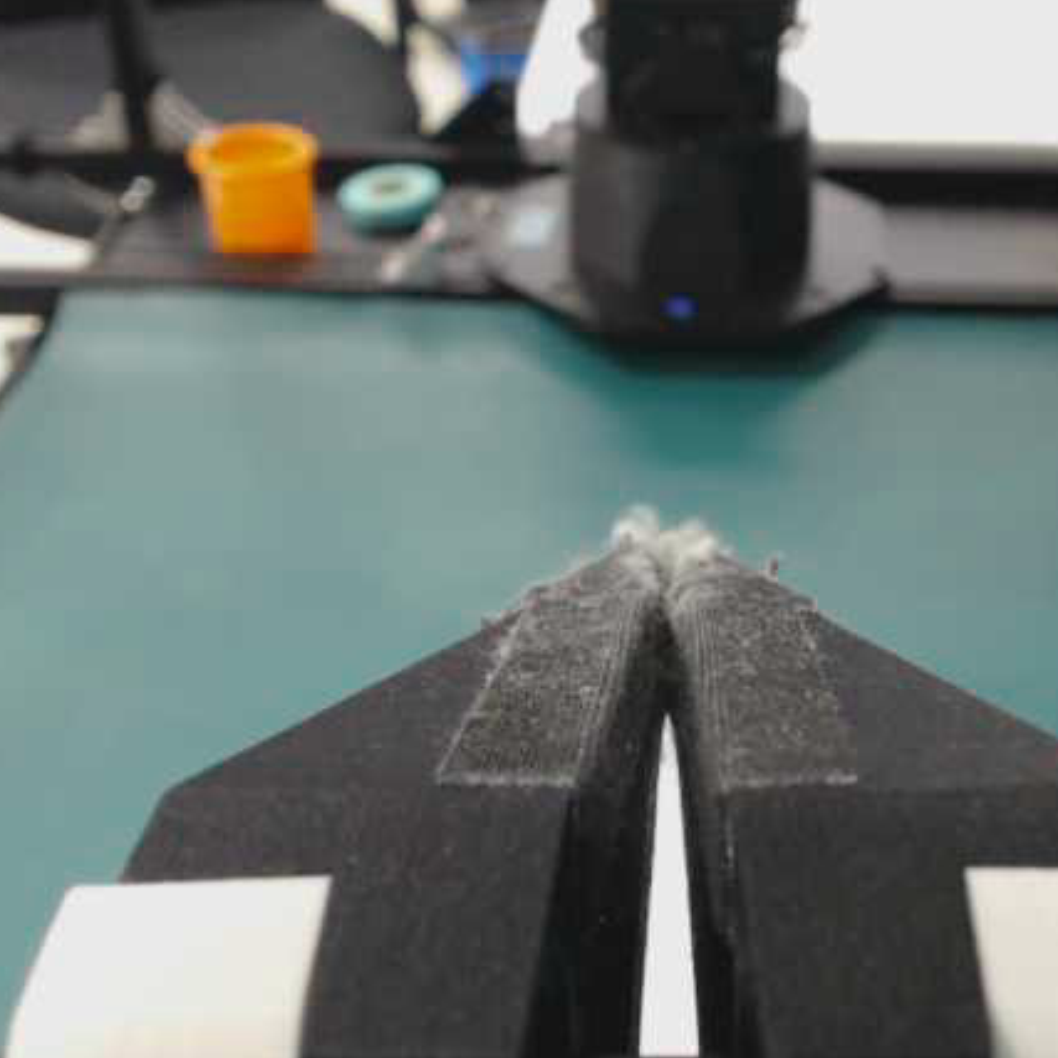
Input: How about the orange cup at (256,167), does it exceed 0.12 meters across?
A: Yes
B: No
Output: B
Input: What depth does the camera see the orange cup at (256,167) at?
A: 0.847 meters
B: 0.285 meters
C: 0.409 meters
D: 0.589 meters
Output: A
